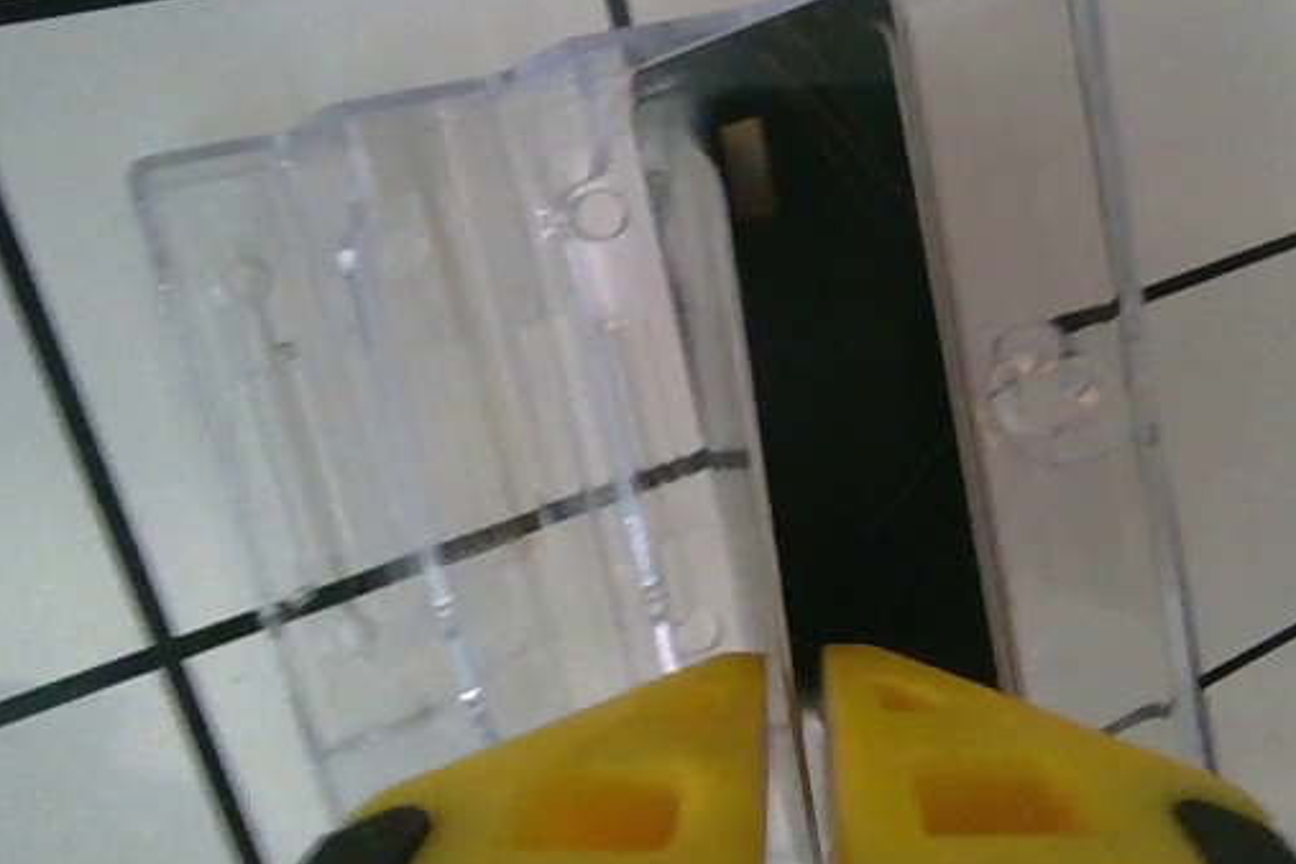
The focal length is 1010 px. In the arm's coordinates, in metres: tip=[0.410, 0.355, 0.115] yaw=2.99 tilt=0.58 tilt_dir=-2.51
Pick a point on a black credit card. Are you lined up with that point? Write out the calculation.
Black credit card: pixel (849, 423)
Spot straight below the gripper: (559, 495)
Error right in the image ≈ 0.010 m
Error up in the image ≈ 0.024 m
Image right, in the arm's axes = (cos(yaw), sin(yaw)) = (cos(2.99), sin(2.99)) = (-0.989, 0.151)
Image up, in the arm's axes = (-sin(yaw), cos(yaw)) = (-0.151, -0.989)
Move = error right × image right + error up × image up = 0.010 × (-0.989, 0.151) + 0.024 × (-0.151, -0.989) = (-0.014, -0.022) m
Target = tip + move = (0.410, 0.355) + (-0.014, -0.022) = (0.396, 0.333) m
Length of the move = √((-0.014)² + (-0.022)²) = 0.026 m
Lined up (within 0.02 m)? 0.026 ≥ 0.02, so no
